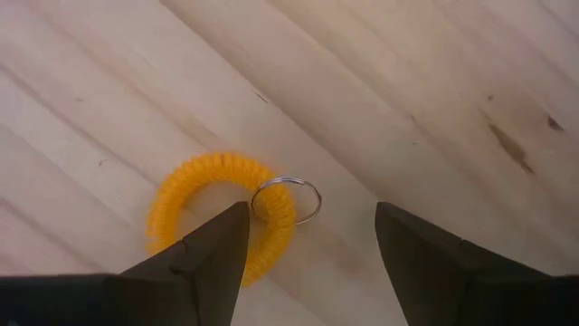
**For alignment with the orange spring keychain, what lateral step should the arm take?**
1.4 in left

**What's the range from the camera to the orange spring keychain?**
4.4 in

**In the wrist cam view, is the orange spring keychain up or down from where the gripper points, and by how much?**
0.6 in up

